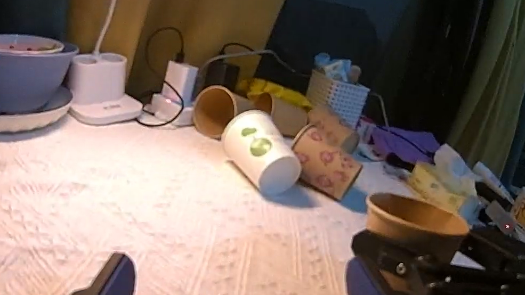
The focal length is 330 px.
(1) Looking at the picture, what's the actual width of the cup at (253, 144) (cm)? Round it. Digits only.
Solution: 6
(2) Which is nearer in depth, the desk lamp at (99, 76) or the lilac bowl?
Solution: lilac bowl
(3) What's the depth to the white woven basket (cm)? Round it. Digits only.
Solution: 60
